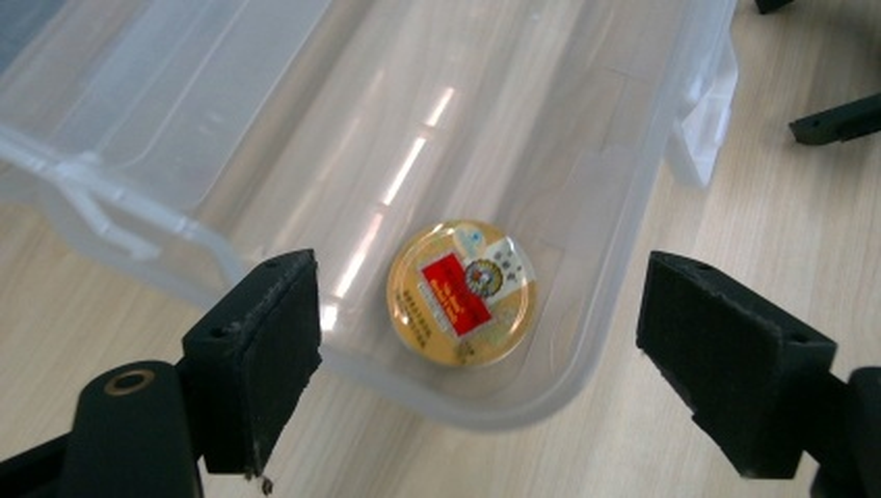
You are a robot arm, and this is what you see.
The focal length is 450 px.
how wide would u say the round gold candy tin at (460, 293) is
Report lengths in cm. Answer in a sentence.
I'd estimate 7.0cm.
